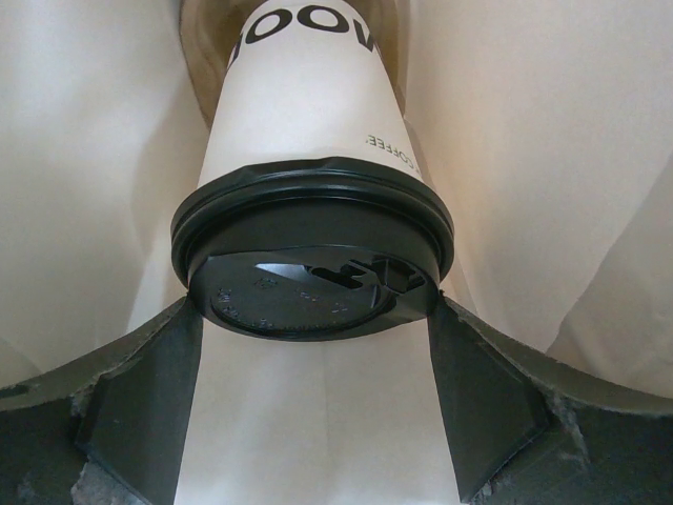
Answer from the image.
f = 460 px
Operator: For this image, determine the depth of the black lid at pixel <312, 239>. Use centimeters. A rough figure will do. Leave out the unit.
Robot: 11
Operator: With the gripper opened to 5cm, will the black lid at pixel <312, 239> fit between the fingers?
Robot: nope
